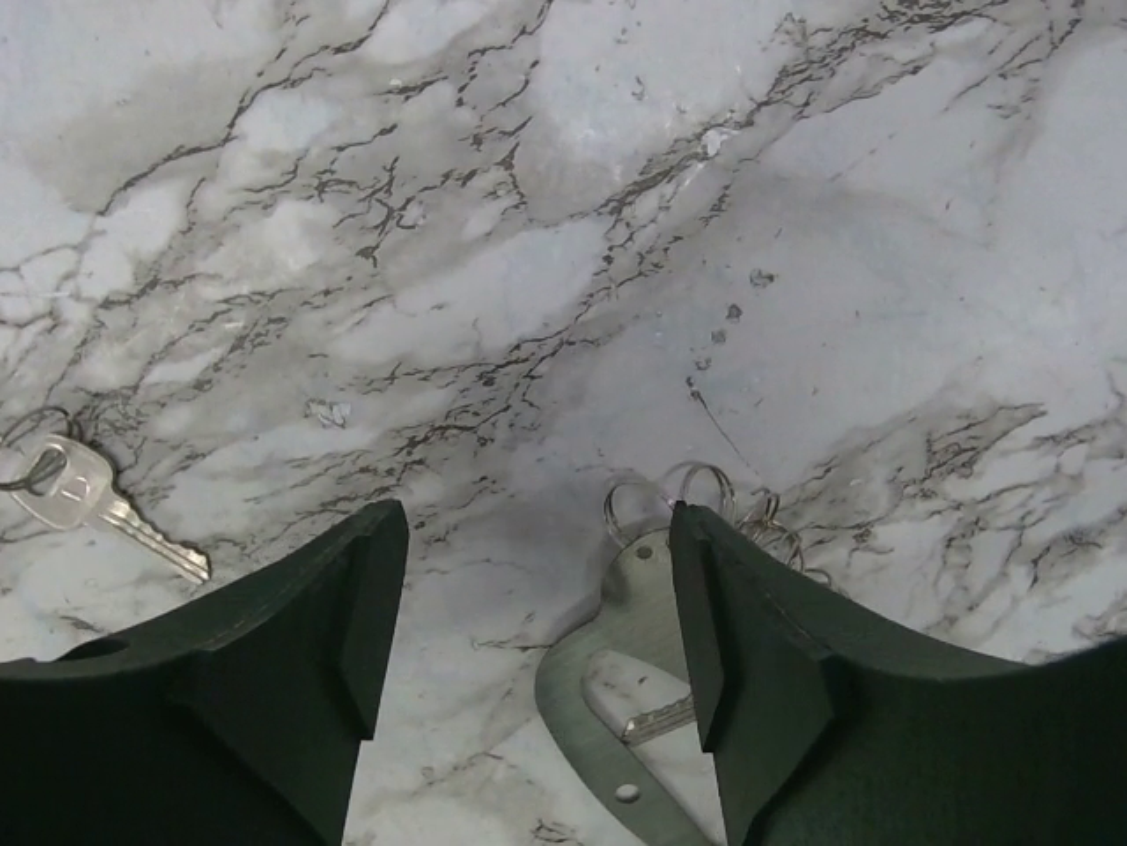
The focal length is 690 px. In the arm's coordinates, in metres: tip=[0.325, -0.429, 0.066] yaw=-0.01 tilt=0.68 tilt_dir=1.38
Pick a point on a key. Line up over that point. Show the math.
Key: at (80, 497)
Going straight down, the gripper lands at: (521, 467)
Gap right in the image ≈ -0.115 m
Gap up in the image ≈ -0.004 m
Image right, in the arm's axes = (cos(yaw), sin(yaw)) = (cos(-0.01), sin(-0.01)) = (1.000, -0.010)
Image up, in the arm's axes = (-sin(yaw), cos(yaw)) = (0.010, 1.000)
Move = gap right · image right + gap up · image up = -0.115 · (1.000, -0.010) + (-0.004) · (0.010, 1.000) = (-0.115, -0.003) m
Target = tip + move = (0.325, -0.429) + (-0.115, -0.003) = (0.210, -0.432) m
Distance to move = √((-0.115)² + (-0.003)²) = 0.115 m
Already lined up (within 0.02 m)? 0.115 ≥ 0.02, so no
